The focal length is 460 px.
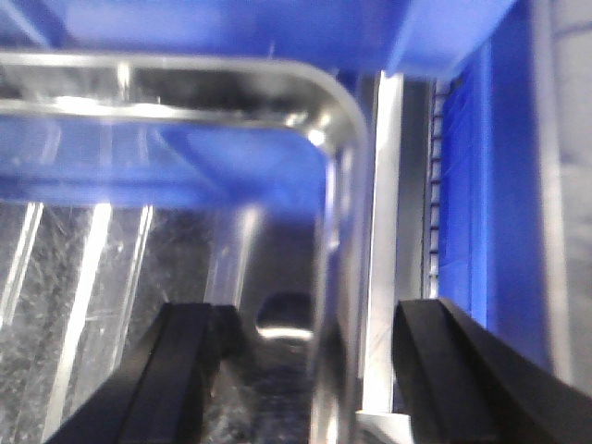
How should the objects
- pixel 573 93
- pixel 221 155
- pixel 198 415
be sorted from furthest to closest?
pixel 221 155
pixel 573 93
pixel 198 415

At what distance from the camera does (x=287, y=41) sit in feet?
0.53

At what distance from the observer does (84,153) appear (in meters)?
0.19

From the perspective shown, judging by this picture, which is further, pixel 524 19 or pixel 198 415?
pixel 524 19

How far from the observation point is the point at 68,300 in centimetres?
20.0

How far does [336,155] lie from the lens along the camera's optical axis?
173 mm

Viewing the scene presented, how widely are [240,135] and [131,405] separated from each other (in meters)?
0.11

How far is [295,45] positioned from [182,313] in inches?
4.04

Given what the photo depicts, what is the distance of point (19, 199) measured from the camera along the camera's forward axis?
0.668 feet

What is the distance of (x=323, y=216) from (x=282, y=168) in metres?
0.03

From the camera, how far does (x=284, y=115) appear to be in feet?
0.55

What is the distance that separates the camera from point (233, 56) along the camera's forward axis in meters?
0.16

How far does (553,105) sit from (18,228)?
0.21 m

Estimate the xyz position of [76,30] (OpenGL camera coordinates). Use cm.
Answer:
(-7.1, 5.8, -15.1)

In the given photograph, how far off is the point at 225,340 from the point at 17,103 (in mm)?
122

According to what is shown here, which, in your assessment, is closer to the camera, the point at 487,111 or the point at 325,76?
the point at 325,76

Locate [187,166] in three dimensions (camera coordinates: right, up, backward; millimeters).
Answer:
(-46, 17, -193)

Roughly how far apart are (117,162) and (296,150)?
7.5 cm

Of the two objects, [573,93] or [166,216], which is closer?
[573,93]

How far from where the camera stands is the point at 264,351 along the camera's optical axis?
0.585ft

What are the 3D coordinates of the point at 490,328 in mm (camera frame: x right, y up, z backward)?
(76, -47, -181)

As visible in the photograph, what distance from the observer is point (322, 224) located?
187 mm

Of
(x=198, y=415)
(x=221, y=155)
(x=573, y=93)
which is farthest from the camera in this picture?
(x=221, y=155)
